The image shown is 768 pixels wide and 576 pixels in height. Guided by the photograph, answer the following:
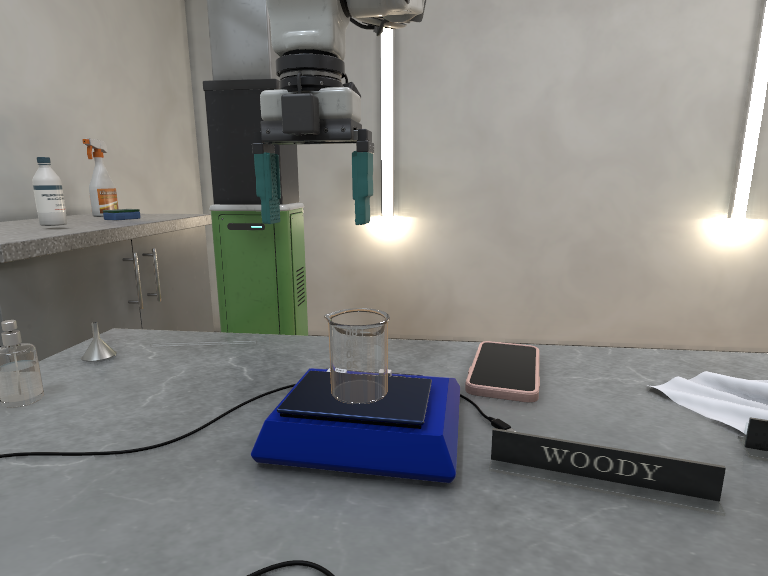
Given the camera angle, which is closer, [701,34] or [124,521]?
[124,521]

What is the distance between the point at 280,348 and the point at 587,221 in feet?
7.440

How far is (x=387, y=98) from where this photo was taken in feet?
8.102

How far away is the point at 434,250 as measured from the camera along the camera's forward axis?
8.711 ft

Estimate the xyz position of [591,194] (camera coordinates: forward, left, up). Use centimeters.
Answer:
(248.6, -109.8, 49.5)

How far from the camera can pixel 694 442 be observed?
42.8 cm

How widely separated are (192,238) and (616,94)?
2135 mm

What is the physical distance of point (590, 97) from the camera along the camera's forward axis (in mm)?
2385

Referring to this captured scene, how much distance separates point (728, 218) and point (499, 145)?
1229mm

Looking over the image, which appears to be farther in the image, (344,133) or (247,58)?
(247,58)

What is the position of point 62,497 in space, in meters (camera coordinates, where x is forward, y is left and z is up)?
(0.356, 0.243, -0.159)

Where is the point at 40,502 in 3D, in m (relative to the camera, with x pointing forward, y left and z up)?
(0.350, 0.256, -0.160)

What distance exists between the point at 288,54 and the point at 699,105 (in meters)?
2.594

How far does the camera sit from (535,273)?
2.613 metres

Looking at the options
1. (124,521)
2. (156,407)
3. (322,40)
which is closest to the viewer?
(124,521)

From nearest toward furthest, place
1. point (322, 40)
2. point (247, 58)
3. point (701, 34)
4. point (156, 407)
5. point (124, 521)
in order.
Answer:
point (124, 521), point (322, 40), point (156, 407), point (247, 58), point (701, 34)

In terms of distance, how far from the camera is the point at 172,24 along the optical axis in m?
2.422

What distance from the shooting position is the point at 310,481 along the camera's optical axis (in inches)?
14.72

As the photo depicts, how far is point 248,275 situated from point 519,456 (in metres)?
0.874

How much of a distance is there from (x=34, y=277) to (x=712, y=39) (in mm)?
2910

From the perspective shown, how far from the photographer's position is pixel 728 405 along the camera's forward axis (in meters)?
0.479

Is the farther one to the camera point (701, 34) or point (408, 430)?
point (701, 34)

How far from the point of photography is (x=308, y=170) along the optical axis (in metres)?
2.644
